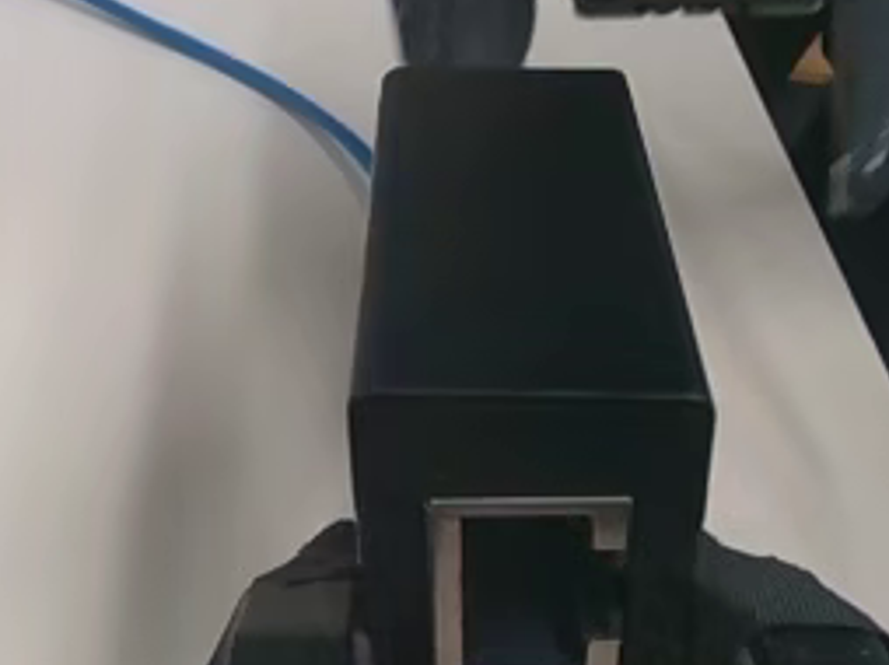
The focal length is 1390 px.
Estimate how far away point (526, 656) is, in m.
0.084
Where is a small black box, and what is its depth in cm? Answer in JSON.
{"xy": [526, 365], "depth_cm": 8.0}
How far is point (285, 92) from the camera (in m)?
0.402
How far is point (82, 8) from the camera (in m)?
0.433
